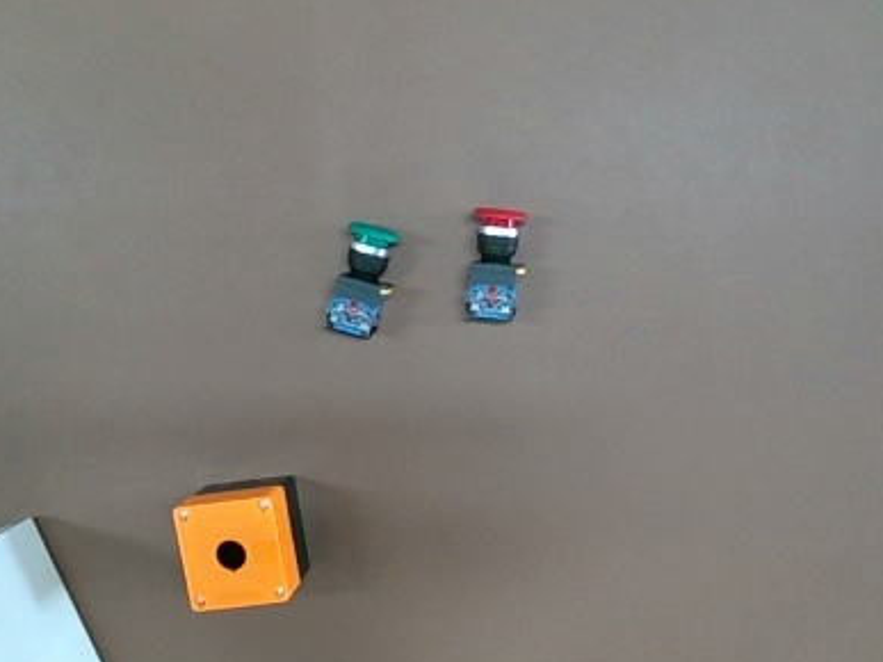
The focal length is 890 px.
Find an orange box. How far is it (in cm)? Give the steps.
Location: (240, 530)
Opposite edges: (233, 482), (249, 607)
Apparent span = √((249 − 233)² + (607 − 482)²) = 126 px
Physical span ≈ 9.0 cm
Distance from the camera = focal length × physical span / apparent span = 890 × 9.0 / 126 = 63.6 cm
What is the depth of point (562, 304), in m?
0.65
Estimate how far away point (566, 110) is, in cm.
62.9
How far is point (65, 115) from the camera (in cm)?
64.1
